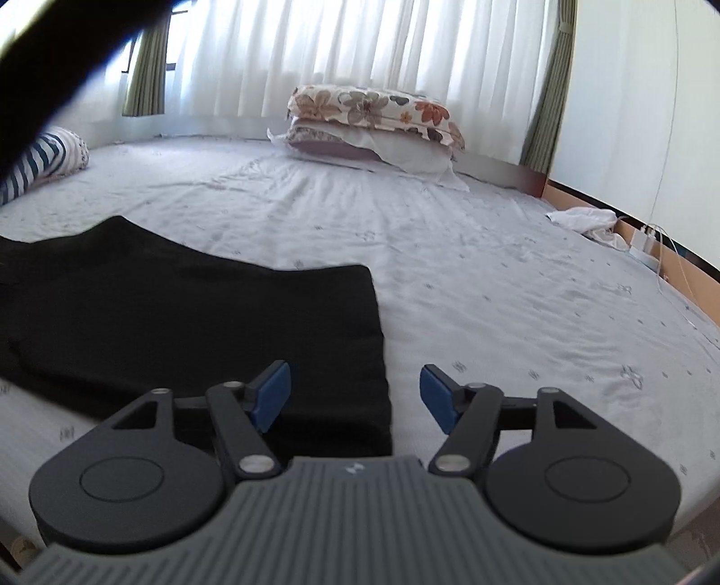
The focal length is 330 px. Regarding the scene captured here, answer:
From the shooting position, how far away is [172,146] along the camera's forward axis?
121.1 centimetres

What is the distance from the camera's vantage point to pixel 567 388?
0.272 metres

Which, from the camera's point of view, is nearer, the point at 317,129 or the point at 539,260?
the point at 539,260

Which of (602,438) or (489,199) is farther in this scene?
(489,199)

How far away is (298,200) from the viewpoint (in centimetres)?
67.5

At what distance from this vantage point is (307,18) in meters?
1.275

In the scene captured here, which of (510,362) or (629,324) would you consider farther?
(629,324)

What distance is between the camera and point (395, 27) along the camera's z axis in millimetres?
1297

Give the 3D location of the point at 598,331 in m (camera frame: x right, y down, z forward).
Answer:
(0.346, 0.062, 0.387)

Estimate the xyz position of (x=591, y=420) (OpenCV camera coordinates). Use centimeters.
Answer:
(5.8, 3.3, 6.4)

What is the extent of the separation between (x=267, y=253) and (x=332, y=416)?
0.288 metres

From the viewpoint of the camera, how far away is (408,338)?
12.28 inches

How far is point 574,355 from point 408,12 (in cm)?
173.9

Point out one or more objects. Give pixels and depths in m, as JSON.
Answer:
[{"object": "pants", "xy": [189, 324], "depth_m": 0.234}]

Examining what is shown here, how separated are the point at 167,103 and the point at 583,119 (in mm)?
2147

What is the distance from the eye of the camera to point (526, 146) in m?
1.565

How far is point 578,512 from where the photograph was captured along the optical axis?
0.037m

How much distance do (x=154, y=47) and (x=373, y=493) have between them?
200.1 cm
